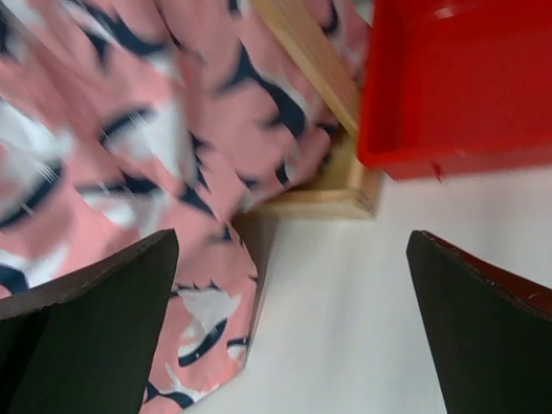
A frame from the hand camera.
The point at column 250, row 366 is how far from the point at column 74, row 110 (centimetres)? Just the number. 33.5
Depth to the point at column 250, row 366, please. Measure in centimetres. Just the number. 48.4
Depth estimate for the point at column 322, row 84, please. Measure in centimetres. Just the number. 39.7
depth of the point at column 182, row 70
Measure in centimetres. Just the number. 34.0
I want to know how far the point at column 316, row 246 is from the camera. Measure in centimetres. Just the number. 48.1
